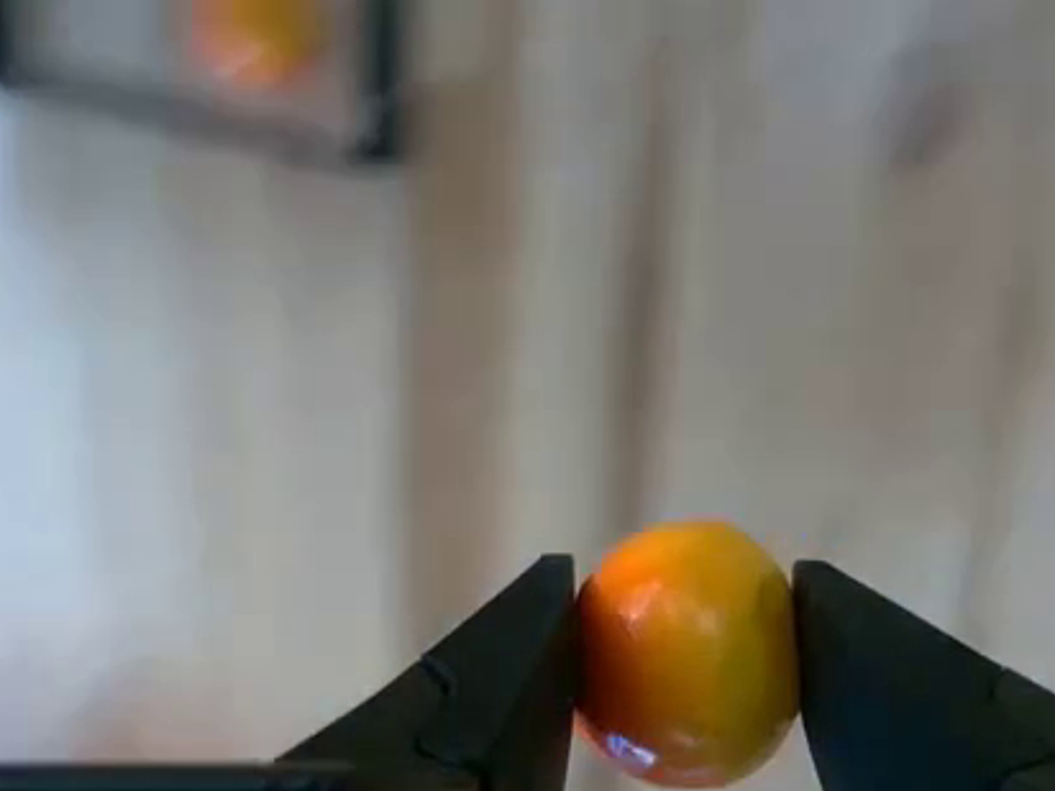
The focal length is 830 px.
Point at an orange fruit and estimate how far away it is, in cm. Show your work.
Location: (690, 695)
Endpoints: (688, 523), (688, 787)
Apparent size = 787 − 523 = 264 px
Actual size ≈ 3.0 cm
Distance = focal length × actual size / apparent size = 830 × 3.0 / 264 = 9.4 cm
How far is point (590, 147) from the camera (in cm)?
23.7
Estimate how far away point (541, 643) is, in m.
0.08
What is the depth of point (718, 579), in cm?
9.5
